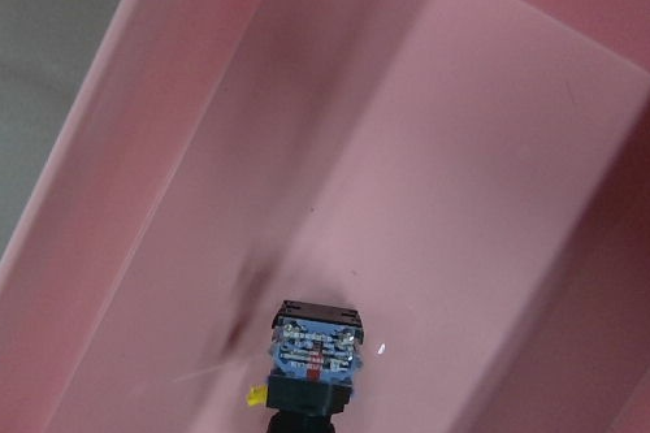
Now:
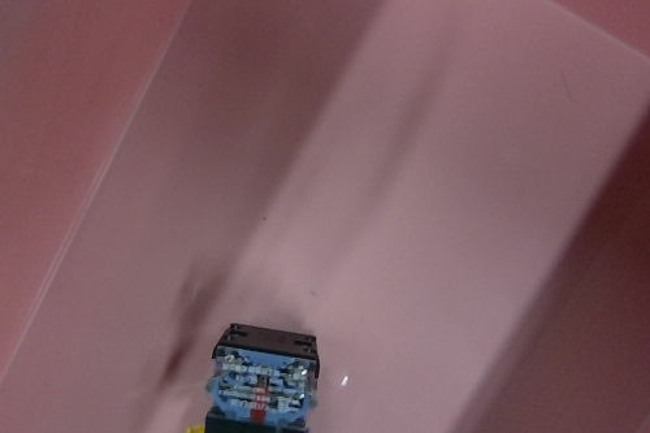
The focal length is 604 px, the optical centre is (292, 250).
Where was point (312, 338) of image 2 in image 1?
[355, 312]
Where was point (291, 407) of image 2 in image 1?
[342, 367]
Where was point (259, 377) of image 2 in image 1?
[314, 342]
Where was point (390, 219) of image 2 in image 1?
[420, 208]
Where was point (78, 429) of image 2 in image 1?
[152, 393]
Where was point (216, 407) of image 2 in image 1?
[277, 368]
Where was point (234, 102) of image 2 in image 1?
[287, 109]
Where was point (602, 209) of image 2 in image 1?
[602, 198]
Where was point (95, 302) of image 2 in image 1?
[167, 283]
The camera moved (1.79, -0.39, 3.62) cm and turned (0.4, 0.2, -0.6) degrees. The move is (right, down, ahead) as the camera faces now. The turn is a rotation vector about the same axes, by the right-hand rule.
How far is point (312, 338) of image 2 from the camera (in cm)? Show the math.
Match in image 1: (355, 312)
Lens distortion: small
With the camera's turn undone = (355, 312) rotated by (-0.4, -0.2, 0.6) degrees = (352, 317)
Parallax in x = 352 − 312 = 40 px
Pixels from centre = 352 − 292 = 60 px
Depth = (focal length × move right − pixels from centre × move ahead) ÷ parallax = (604 × 1.79 − 60 × 3.62) ÷ 40 = (1081.16 − 217.2) ÷ 40 = 863.96 ÷ 40 = 21.6 cm
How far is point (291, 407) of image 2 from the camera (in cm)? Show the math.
Match in image 1: (342, 367)
Lens distortion: small
With the camera's turn undone = (342, 367) rotated by (-0.4, -0.2, 0.6) degrees = (339, 372)
Parallax in x = 339 − 291 = 48 px
Pixels from centre = 339 − 292 = 47 px
Depth = (focal length × move right − pixels from centre × move ahead) ÷ parallax = (604 × 1.79 − 47 × 3.62) ÷ 48 = (1081.16 − 170.14) ÷ 48 = 911.02 ÷ 48 = 19.0 cm
